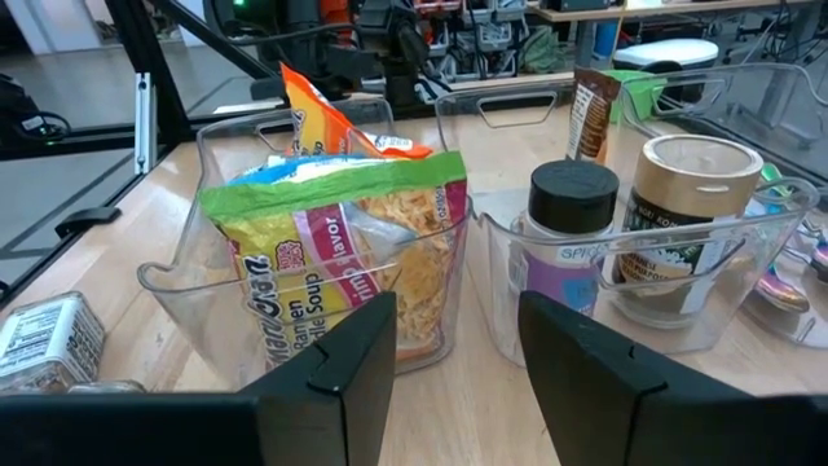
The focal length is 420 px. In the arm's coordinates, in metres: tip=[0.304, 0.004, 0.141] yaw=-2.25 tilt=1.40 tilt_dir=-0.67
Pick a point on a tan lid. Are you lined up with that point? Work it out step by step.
Tan lid: pixel (696, 172)
Going straight down, the gripper lands: below the picture
Gap right in the picture ≈ 0.134 m
Gap up in the picture ≈ 0.119 m
Picture right, in the arm's axes = (cos(yaw), sin(yaw)) = (cos(-2.25), sin(-2.25)) = (-0.628, -0.778)
Picture up, in the arm's axes = (-sin(yaw), cos(yaw)) = (0.778, -0.628)
Move = gap right * picture right + gap up * picture up = 0.134 * (-0.628, -0.778) + 0.119 * (0.778, -0.628) = (0.008, -0.179) m
New position = tip + move = (0.304, 0.004) + (0.008, -0.179) = (0.312, -0.175) m
Length of the move = sqrt(0.008^2 + (-0.179)^2) = 0.179 m
Lined up (within 0.02 m)? 0.179 >= 0.02, so no
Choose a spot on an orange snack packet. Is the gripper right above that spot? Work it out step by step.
Orange snack packet: pixel (326, 135)
Going straight down, the gripper lands: below the picture
Gap right in the picture ≈ -0.076 m
Gap up in the picture ≈ 0.211 m
Picture right, in the arm's axes = (cos(yaw), sin(yaw)) = (cos(-2.25), sin(-2.25)) = (-0.628, -0.778)
Picture up, in the arm's axes = (-sin(yaw), cos(yaw)) = (0.778, -0.628)
Move = gap right * picture right + gap up * picture up = -0.076 * (-0.628, -0.778) + 0.211 * (0.778, -0.628) = (0.212, -0.073) m
New position = tip + move = (0.304, 0.004) + (0.212, -0.073) = (0.516, -0.069) m
Length of the move = sqrt(0.212^2 + (-0.073)^2) = 0.224 m
Lined up (within 0.02 m)? 0.224 >= 0.02, so no
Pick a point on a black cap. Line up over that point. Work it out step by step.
Black cap: pixel (573, 192)
Going straight down, the gripper lands: below the picture
Gap right in the picture ≈ 0.066 m
Gap up in the picture ≈ 0.107 m
Picture right, in the arm's axes = (cos(yaw), sin(yaw)) = (cos(-2.25), sin(-2.25)) = (-0.628, -0.778)
Picture up, in the arm's axes = (-sin(yaw), cos(yaw)) = (0.778, -0.628)
Move = gap right * picture right + gap up * picture up = 0.066 * (-0.628, -0.778) + 0.107 * (0.778, -0.628) = (0.042, -0.119) m
New position = tip + move = (0.304, 0.004) + (0.042, -0.119) = (0.346, -0.115) m
Length of the move = sqrt(0.042^2 + (-0.119)^2) = 0.126 m
Lined up before moving (within 0.02 m)? 0.126 >= 0.02, so no
